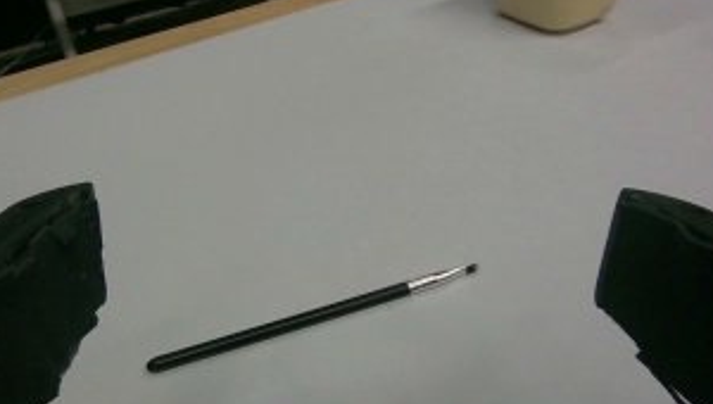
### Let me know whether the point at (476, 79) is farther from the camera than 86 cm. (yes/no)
no

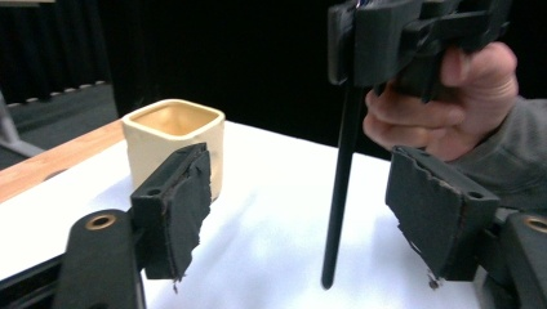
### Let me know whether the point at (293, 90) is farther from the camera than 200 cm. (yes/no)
no

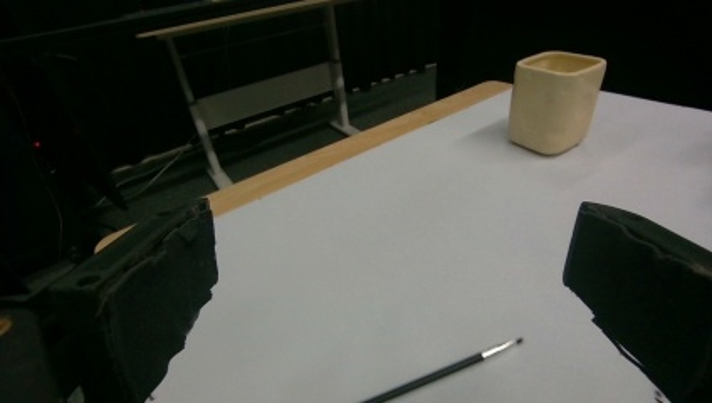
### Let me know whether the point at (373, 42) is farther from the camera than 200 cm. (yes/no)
yes

